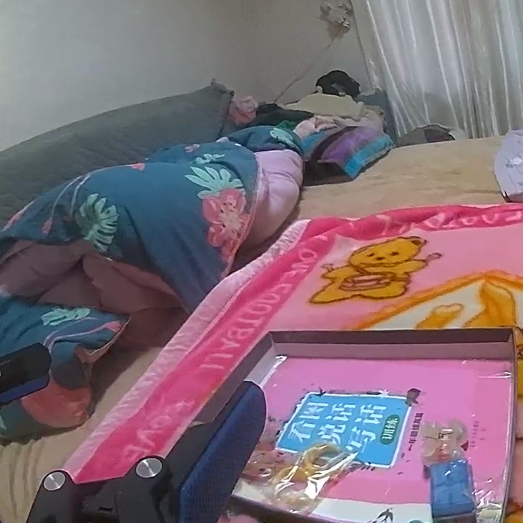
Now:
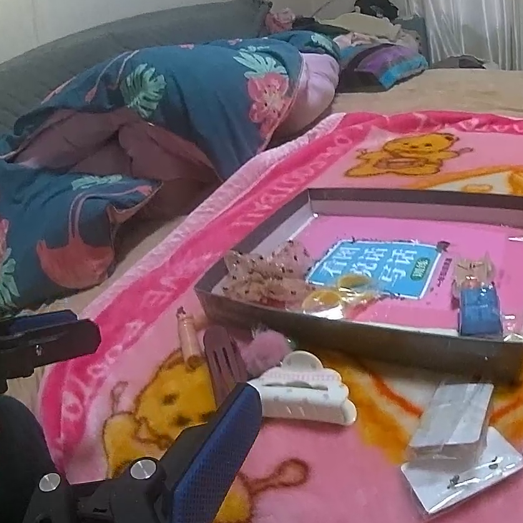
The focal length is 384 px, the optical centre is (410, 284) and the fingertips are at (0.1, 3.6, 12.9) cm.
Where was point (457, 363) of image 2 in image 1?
out of view
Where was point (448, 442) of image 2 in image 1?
out of view
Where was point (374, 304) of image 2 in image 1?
[345, 477]
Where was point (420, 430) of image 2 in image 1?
out of view
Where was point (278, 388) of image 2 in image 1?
out of view
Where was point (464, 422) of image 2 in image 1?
out of view
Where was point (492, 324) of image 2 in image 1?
[464, 506]
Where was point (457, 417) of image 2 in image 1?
out of view
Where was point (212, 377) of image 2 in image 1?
out of view
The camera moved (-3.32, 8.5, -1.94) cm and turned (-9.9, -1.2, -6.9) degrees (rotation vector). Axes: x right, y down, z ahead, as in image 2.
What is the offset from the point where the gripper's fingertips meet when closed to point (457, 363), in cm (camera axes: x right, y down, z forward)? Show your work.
In image 1: out of view, so can't triangulate
Estimated depth: about 25.9 cm
Right of the camera: about 3.2 cm
Down from the camera: about 5.5 cm
Offset = (right, down, depth) - fingertips = (3.2, 5.5, 25.9) - (0.1, 3.6, 12.9) = (3.1, 1.9, 13.0) cm
Between the fingers? no
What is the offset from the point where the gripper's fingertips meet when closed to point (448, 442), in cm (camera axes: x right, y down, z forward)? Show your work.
In image 1: out of view, so can't triangulate
Estimated depth: about 19.0 cm
Right of the camera: about 2.0 cm
Down from the camera: about 8.4 cm
Offset = (right, down, depth) - fingertips = (2.0, 8.4, 19.0) - (0.1, 3.6, 12.9) = (1.9, 4.8, 6.1) cm
Between the fingers? no
